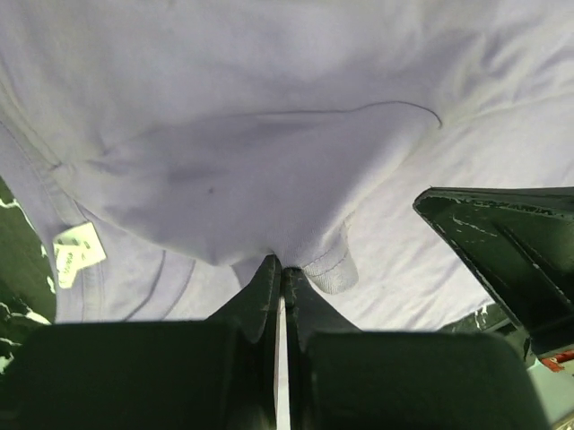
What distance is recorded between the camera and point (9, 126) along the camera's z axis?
0.167m

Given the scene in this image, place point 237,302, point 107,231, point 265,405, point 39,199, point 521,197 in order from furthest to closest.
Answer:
1. point 107,231
2. point 39,199
3. point 521,197
4. point 237,302
5. point 265,405

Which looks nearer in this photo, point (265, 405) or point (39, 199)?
point (265, 405)

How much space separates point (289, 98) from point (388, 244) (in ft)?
0.532

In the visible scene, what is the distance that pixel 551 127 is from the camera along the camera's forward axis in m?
0.328

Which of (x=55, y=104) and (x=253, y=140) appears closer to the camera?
(x=55, y=104)

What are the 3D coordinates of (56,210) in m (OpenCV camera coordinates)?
(-0.127, -0.004, 0.190)

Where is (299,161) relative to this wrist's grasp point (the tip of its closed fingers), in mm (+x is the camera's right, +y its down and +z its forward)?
(8, -54, 66)

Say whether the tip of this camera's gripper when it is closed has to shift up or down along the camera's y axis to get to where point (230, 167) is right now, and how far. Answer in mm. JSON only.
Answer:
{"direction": "up", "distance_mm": 50}

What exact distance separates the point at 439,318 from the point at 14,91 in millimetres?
422

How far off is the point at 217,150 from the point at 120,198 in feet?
0.204

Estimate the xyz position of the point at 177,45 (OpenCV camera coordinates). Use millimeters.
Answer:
(-56, -87, 175)

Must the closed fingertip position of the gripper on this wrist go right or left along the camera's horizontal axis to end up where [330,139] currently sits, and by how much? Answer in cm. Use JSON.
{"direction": "right", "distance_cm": 2.9}

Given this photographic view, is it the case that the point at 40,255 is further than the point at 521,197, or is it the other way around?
the point at 40,255

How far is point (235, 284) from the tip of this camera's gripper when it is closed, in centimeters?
12.3

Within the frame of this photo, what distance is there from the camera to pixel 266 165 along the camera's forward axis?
0.700ft

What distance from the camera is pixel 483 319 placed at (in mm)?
443

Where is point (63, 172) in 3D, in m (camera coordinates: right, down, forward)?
(-0.119, -0.024, 0.184)

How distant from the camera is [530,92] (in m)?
0.297

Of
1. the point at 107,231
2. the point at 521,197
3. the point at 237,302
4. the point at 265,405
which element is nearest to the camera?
the point at 265,405

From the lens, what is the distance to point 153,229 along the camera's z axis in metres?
0.212

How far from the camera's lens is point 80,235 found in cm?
19.9

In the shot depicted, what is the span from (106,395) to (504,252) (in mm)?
178

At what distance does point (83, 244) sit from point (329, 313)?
0.572 ft

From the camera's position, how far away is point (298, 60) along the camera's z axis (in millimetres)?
199

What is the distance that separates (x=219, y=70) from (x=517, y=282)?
18.5cm

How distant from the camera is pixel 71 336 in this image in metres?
0.033
